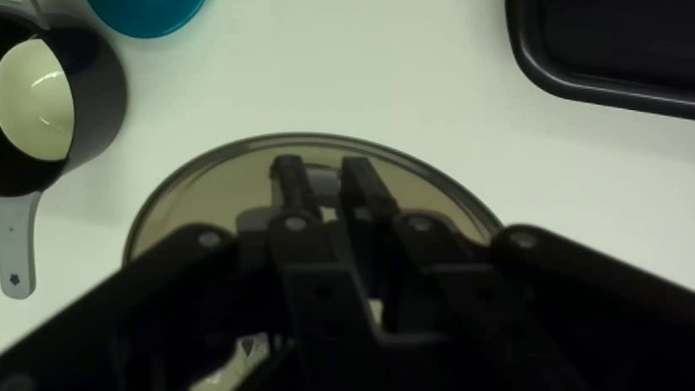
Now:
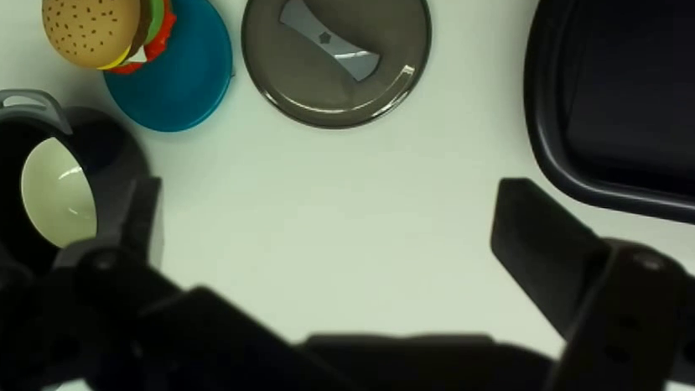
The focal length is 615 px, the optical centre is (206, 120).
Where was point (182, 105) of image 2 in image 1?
[161, 10]
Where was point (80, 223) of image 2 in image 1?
[54, 134]
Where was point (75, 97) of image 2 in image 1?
[49, 4]
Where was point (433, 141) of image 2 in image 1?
[412, 45]
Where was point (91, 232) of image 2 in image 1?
[66, 145]
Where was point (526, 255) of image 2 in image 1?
on the gripper
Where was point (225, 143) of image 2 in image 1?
[203, 52]
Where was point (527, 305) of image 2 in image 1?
[496, 207]
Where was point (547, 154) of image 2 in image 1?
[522, 50]
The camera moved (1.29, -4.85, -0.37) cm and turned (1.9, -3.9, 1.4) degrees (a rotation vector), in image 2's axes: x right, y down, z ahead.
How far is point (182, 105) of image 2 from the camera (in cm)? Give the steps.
Match in image 1: (161, 10)
Lens distortion: small
Corrected for the turn = (161, 10) rotated by (-1.9, 3.9, -1.4) degrees = (201, 32)
Parallax in y = 32 - 105 = -73 px
Pixels from centre = 32 - 120 = -88 px
Depth = (focal length * move down - pixels from centre * move ahead) / parallax = (615 * (-4.85) - (-88) * (-0.37)) / (-73) = (-2982.75 - 32.56) / (-73) = -3015.31 / (-73) = 41.3 cm
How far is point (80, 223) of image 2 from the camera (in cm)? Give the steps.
Match in image 1: (54, 134)
Lens distortion: small
Corrected for the turn = (54, 134) rotated by (-1.9, 3.9, -1.4) degrees = (98, 157)
Parallax in y = 157 - 223 = -66 px
Pixels from centre = 157 - 120 = 37 px
Depth = (focal length * move down - pixels from centre * move ahead) / parallax = (615 * (-4.85) - 37 * (-0.37)) / (-66) = (-2982.75 - (-13.69)) / (-66) = -2969.06 / (-66) = 45.0 cm
